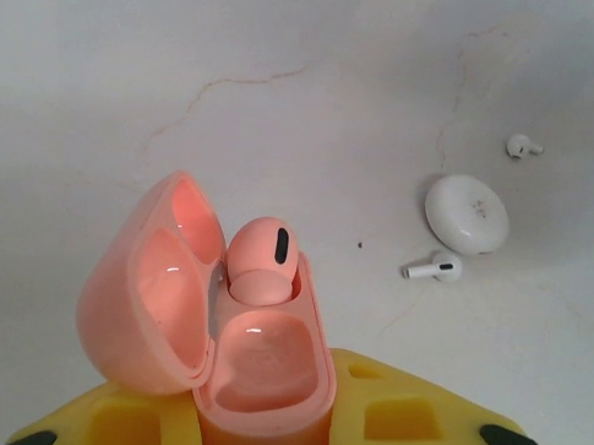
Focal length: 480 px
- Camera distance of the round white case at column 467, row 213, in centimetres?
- 27.2 cm
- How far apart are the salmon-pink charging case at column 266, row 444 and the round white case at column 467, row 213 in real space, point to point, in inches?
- 9.1 in
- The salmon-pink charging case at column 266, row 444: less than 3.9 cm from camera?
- no
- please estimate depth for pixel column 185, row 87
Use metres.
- 0.269 m
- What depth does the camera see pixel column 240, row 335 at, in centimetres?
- 8.2 cm
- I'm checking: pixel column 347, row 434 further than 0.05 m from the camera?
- yes
